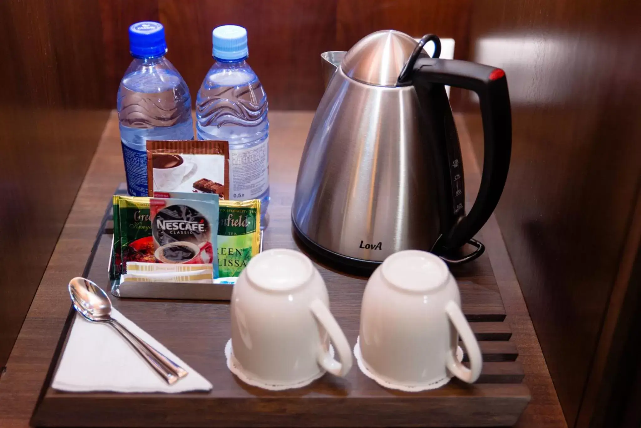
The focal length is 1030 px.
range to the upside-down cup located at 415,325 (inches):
30.2
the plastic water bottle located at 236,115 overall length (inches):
8.3
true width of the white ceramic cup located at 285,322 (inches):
3.1
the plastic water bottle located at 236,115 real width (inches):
2.9
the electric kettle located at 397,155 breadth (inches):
8.2
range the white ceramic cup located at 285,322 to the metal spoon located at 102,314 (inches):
7.6
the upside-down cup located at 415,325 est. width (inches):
3.2
